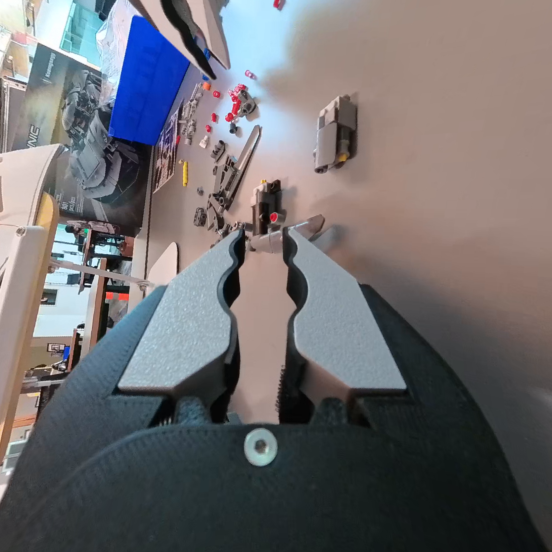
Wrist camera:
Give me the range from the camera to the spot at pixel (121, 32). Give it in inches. 19.5 in
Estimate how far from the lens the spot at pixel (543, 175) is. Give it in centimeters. 9.0 cm
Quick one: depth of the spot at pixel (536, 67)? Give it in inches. 3.7 in
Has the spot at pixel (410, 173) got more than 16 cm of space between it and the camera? no
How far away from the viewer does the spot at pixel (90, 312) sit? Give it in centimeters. 174.0 cm
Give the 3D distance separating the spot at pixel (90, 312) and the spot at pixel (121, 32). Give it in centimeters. 170.3 cm
